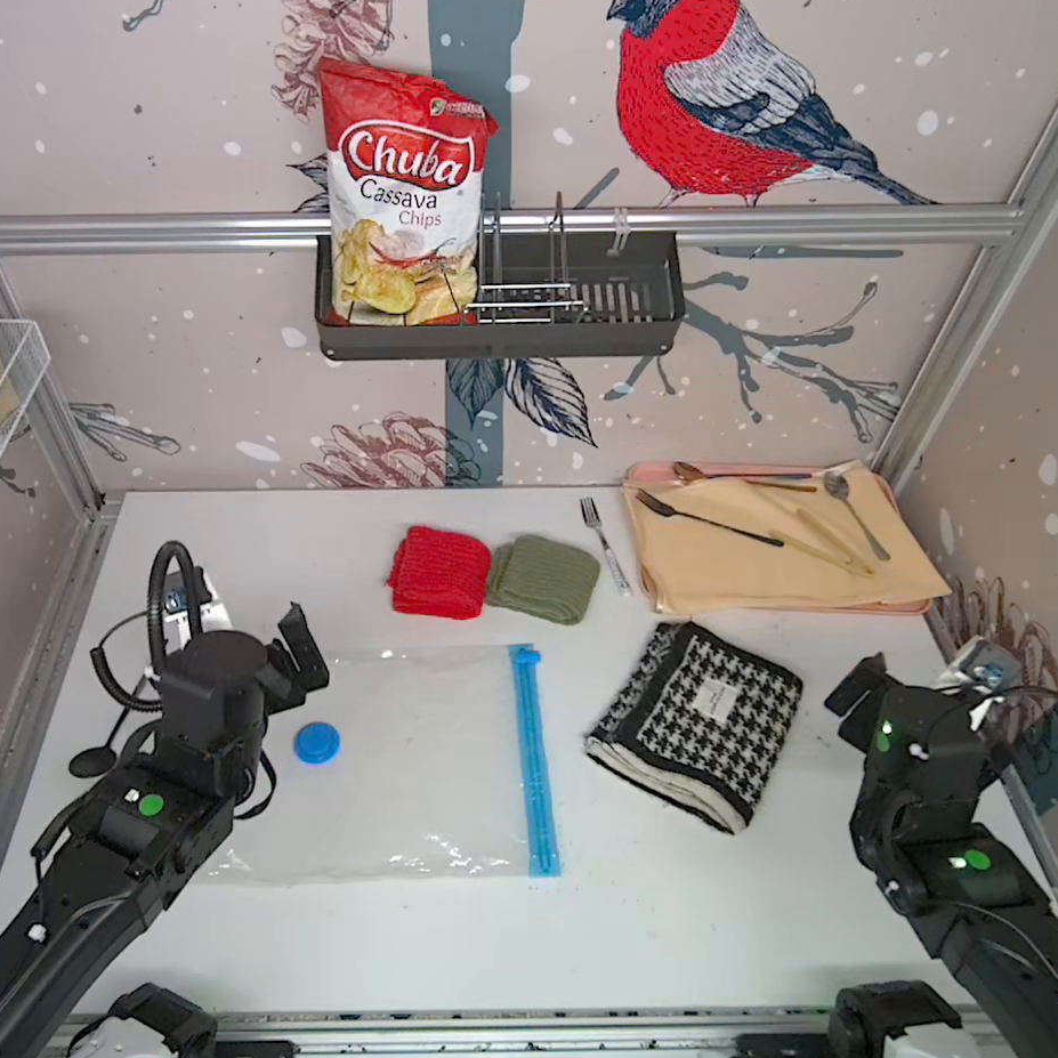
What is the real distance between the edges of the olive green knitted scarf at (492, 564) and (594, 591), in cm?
13.8
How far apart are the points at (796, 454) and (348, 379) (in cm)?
67.1
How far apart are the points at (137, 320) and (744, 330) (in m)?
0.81
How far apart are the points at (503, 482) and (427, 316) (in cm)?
40.6
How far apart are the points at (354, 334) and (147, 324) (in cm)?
34.2
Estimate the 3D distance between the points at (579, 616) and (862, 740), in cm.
39.1
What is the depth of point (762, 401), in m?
1.20
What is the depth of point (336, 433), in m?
1.22
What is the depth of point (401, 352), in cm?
92.1
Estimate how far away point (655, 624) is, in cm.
107.0
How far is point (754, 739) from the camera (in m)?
0.93
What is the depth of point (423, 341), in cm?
92.4
